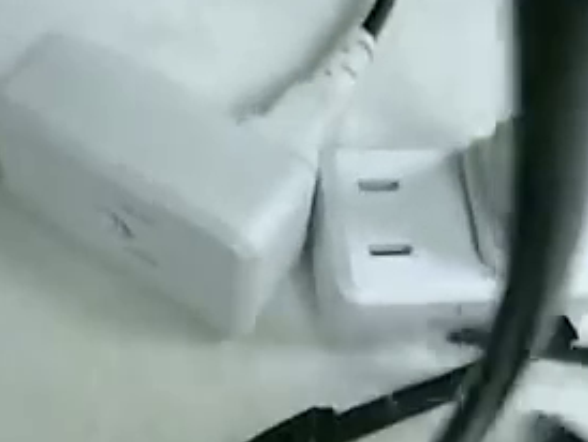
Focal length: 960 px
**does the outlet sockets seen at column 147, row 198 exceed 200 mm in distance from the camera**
no

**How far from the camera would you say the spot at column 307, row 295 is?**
Approximately 169 mm.

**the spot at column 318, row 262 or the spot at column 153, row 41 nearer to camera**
The spot at column 318, row 262 sits closer.

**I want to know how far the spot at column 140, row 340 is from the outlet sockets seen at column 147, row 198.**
~26 mm

